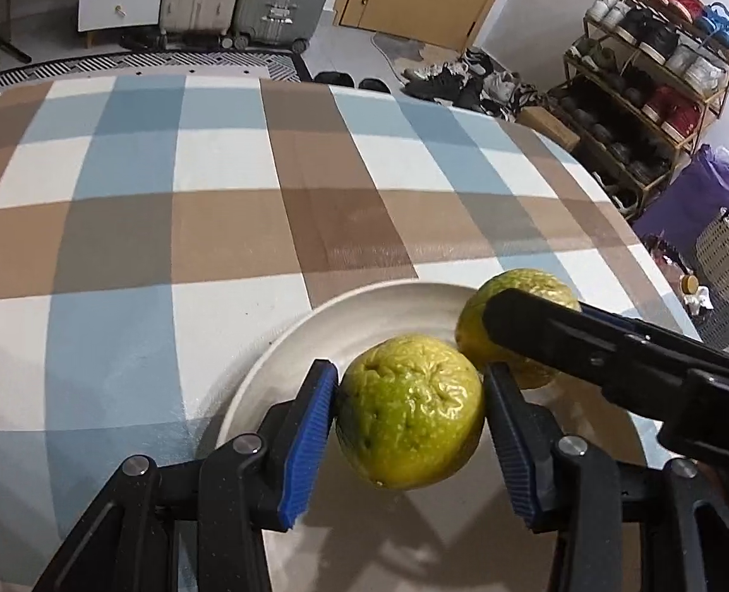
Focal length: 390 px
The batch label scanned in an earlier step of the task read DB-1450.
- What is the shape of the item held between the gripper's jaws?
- It is roughly spherical.
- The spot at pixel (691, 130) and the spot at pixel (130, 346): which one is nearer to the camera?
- the spot at pixel (130, 346)
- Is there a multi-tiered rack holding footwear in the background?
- Yes, there is.
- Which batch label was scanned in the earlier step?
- DB-1450
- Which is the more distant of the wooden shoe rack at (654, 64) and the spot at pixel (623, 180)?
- the spot at pixel (623, 180)
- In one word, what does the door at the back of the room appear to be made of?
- Wood
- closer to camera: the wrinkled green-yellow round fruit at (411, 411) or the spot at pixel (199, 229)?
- the wrinkled green-yellow round fruit at (411, 411)
